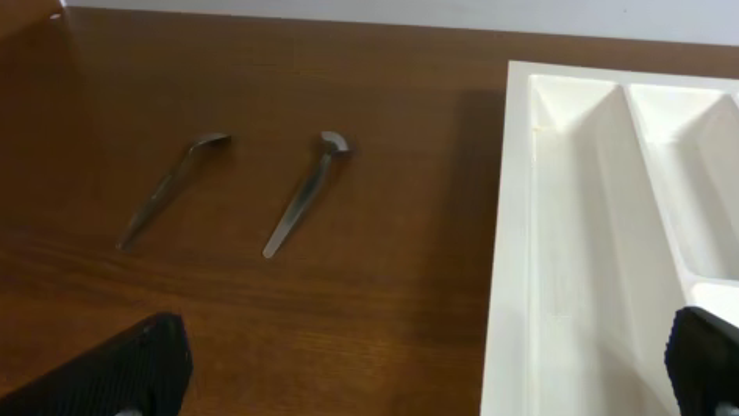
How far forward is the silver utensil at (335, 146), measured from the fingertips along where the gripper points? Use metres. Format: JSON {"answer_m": 0.303}
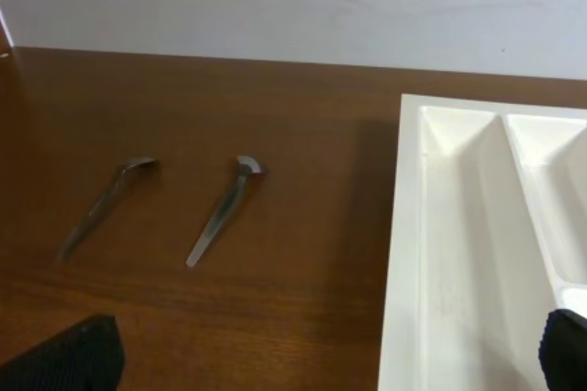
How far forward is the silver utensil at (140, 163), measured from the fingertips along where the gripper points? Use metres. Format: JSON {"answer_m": 0.309}
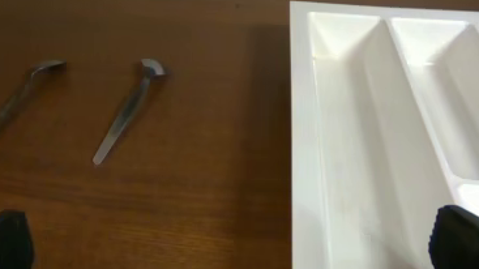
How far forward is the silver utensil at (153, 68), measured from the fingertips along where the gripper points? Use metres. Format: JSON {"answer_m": 0.308}
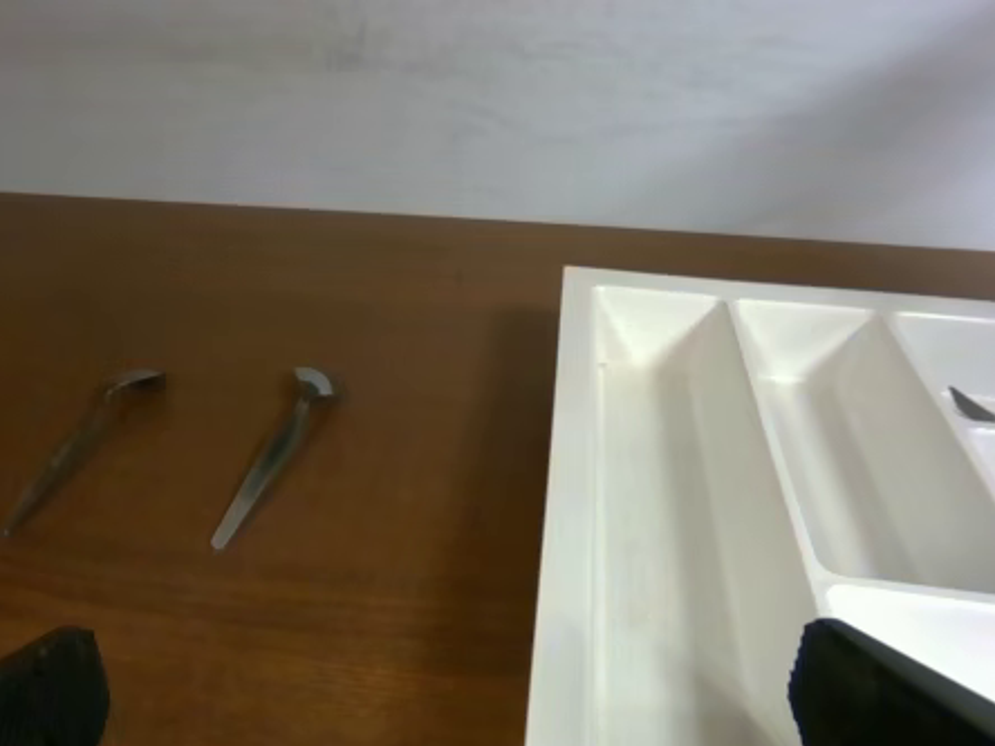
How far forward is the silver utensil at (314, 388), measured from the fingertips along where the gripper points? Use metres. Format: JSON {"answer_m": 0.303}
